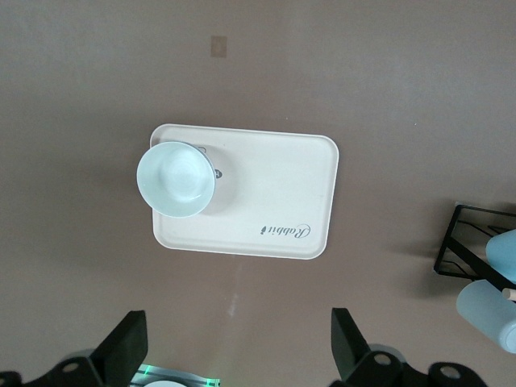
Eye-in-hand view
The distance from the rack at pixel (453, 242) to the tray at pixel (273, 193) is 0.316 metres.
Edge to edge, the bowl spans 0.119 metres.
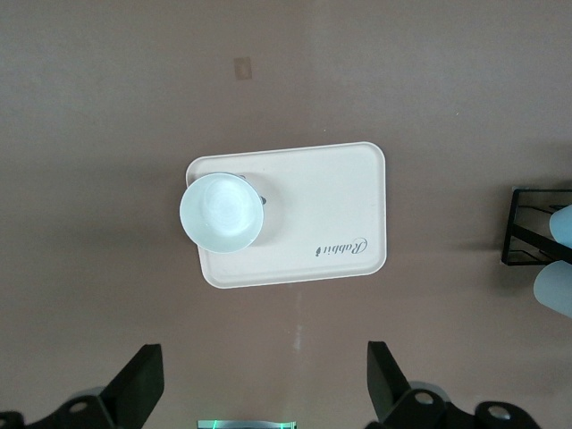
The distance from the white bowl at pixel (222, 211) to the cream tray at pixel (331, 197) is 0.171 metres.
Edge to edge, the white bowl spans 0.121 metres.
